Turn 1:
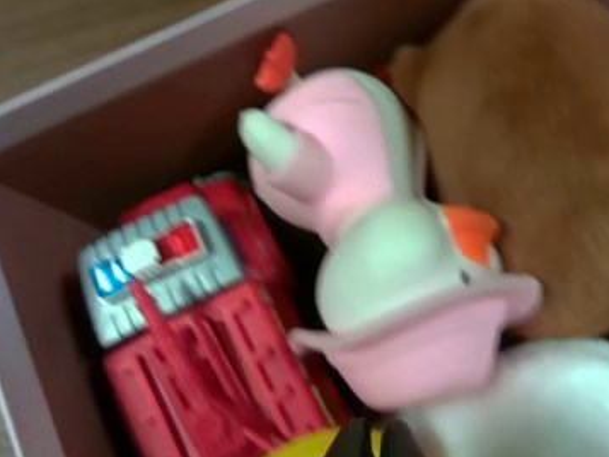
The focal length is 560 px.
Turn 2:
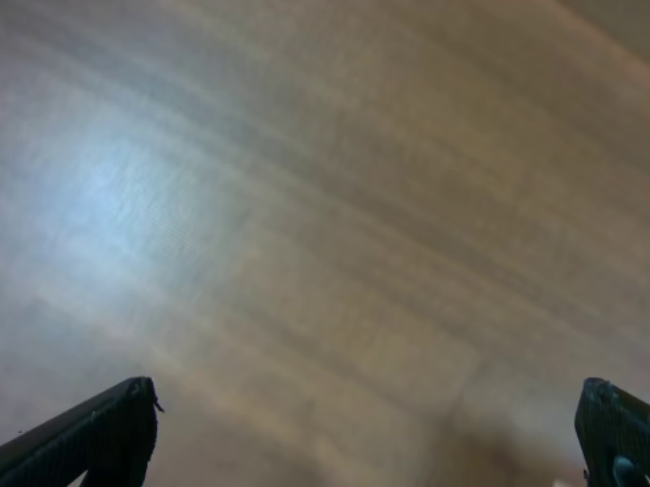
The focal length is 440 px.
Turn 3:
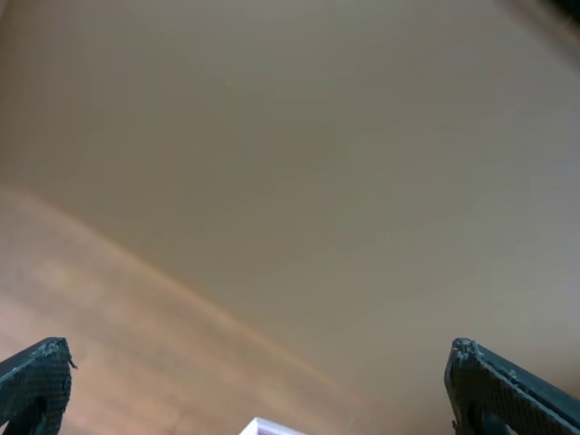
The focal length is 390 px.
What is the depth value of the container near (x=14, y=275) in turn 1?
I'd estimate 14.9 centimeters.

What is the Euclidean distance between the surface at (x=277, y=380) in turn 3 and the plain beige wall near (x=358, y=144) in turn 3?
roughly 47.4 centimeters

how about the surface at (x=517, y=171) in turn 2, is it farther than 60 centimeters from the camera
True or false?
false

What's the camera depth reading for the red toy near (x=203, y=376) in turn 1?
14.2 centimeters from the camera.

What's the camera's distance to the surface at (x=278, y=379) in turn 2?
Its depth is about 24.1 centimeters.

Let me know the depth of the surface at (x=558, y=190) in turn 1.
Around 13.0 centimeters.

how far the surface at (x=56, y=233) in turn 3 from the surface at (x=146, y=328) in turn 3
Around 25.7 centimeters, point to point.

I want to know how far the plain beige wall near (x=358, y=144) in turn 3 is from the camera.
I'd estimate 70.5 centimeters.

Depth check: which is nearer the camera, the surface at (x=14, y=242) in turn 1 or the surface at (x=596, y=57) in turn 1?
Closer: the surface at (x=596, y=57) in turn 1

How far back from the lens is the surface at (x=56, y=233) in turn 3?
I'd say 70.8 centimeters.

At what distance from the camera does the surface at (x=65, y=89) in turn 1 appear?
The camera is 14.6 centimeters from the surface at (x=65, y=89) in turn 1.

